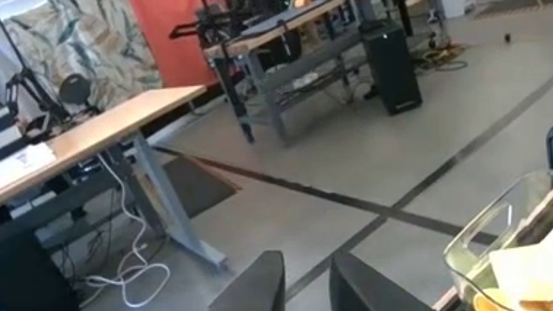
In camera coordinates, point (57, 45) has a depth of 4.28 m.
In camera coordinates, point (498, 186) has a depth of 2.23 m.
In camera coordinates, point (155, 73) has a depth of 4.94 m.
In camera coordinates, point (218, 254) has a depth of 2.58 m.
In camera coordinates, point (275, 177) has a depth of 3.33 m.
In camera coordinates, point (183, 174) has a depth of 4.11 m.
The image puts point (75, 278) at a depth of 2.93 m.
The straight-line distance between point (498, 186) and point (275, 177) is 1.53 m.
